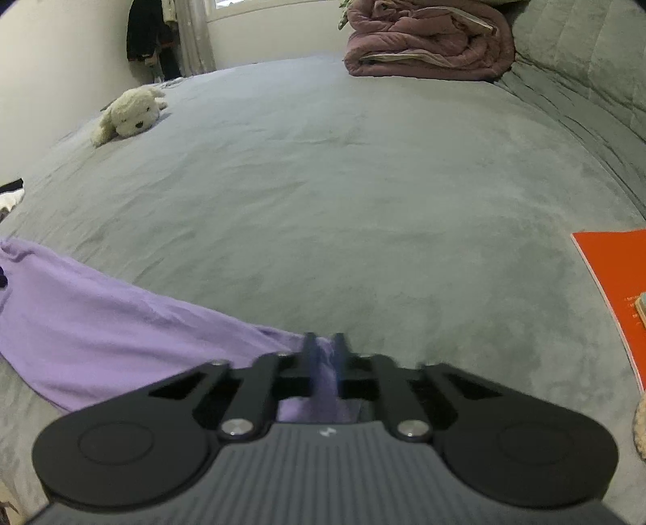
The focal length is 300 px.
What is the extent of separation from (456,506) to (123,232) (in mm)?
332

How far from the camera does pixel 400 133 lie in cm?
36.1

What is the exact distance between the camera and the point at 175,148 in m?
0.417

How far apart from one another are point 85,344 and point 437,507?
22.4 cm

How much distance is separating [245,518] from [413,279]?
6.70 inches

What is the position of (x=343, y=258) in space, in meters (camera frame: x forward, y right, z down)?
(0.205, 0.012, -0.006)

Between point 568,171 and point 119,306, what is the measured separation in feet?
1.560

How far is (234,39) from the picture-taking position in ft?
6.286

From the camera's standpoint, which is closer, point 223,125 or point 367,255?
point 367,255

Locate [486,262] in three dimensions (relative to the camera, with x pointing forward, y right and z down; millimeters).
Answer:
(188, 112, -4)

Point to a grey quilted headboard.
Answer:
(586, 53)

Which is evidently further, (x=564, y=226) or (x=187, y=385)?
(x=564, y=226)

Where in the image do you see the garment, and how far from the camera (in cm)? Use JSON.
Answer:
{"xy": [101, 315], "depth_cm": 17.3}

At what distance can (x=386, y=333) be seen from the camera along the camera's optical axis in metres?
0.160

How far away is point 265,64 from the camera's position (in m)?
1.125

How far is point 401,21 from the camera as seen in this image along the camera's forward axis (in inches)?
23.64

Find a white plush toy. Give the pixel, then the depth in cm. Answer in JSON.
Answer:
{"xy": [129, 115], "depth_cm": 53.6}

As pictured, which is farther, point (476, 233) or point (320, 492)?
point (476, 233)

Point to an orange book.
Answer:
[614, 291]

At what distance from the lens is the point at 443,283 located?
180mm

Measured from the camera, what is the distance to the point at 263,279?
0.198m
